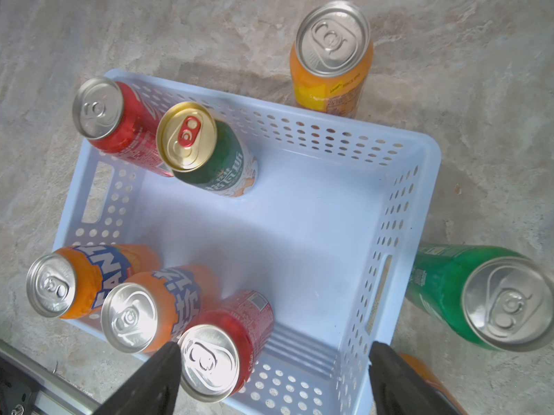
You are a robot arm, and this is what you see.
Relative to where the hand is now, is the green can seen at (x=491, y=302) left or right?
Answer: right
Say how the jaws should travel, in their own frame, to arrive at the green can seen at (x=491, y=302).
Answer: 13.7 centimetres to the right, 2.2 centimetres down and 4.9 centimetres forward
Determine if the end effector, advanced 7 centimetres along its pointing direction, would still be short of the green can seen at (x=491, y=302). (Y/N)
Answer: N
